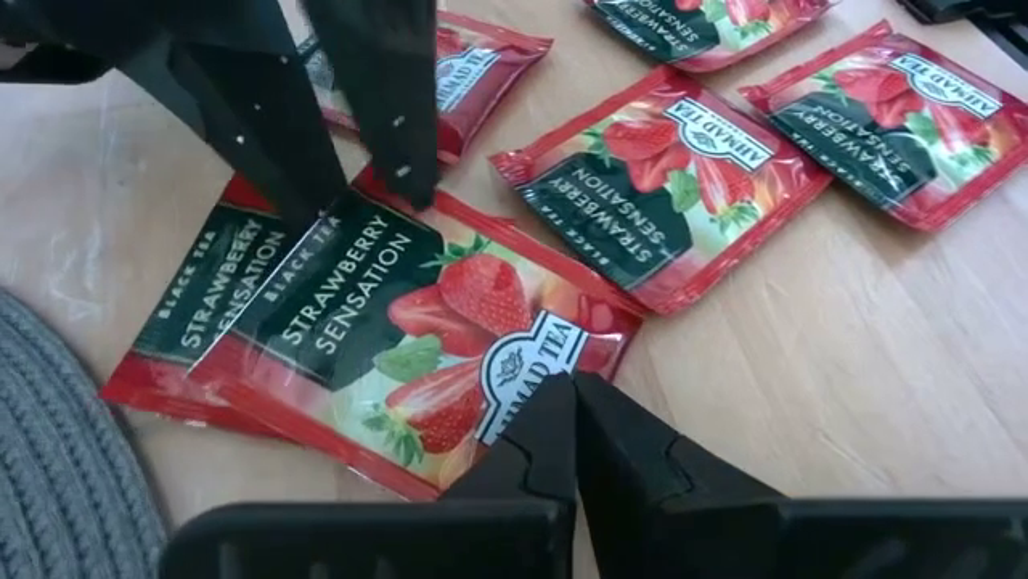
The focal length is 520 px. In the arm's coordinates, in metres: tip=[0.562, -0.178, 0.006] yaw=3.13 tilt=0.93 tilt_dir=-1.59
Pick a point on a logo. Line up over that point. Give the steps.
Logo: at (538, 357)
Spot straight below the gripper: (563, 402)
Error right in the picture ≈ -0.006 m
Error up in the picture ≈ 0.007 m
Picture right, in the arm's axes = (cos(yaw), sin(yaw)) = (cos(3.13), sin(3.13)) = (-1.000, 0.012)
Picture up, in the arm's axes = (-sin(yaw), cos(yaw)) = (-0.012, -1.000)
Move = error right * picture right + error up * picture up = -0.006 * (-1.000, 0.012) + 0.007 * (-0.012, -1.000) = (0.006, -0.007) m
Goal = tip + move = (0.562, -0.178) + (0.006, -0.007) = (0.568, -0.185) m
Distance to move = sqrt(0.006^2 + (-0.007)^2) = 0.009 m
Lined up to begin with (within 0.02 m)? 0.009 < 0.02, so yes
